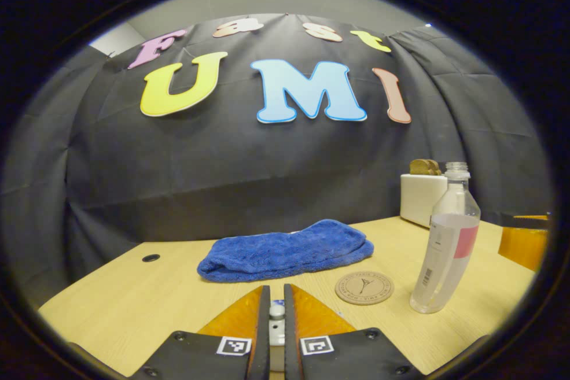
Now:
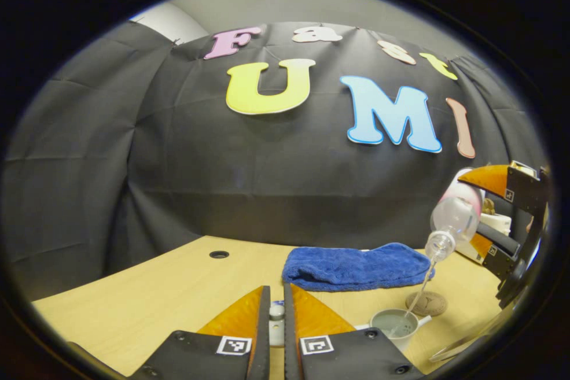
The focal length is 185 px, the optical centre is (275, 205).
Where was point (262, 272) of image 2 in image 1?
[185, 269]
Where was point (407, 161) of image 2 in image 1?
[327, 133]
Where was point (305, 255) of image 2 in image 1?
[225, 246]
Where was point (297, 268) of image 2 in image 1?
[209, 260]
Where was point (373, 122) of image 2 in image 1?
[285, 100]
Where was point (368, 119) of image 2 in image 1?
[279, 98]
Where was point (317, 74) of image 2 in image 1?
[229, 65]
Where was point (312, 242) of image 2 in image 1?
[241, 231]
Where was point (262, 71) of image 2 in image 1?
[175, 71]
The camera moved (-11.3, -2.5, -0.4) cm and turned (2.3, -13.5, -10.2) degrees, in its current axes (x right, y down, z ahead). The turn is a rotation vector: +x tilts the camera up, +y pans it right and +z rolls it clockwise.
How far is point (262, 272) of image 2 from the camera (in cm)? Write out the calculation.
Match in image 1: (185, 269)
Lens distortion: too large to triangulate
Depth ≈ 40.1 cm
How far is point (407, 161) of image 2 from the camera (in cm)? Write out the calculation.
Match in image 1: (327, 133)
Lens distortion: too large to triangulate
Depth ≈ 48.4 cm
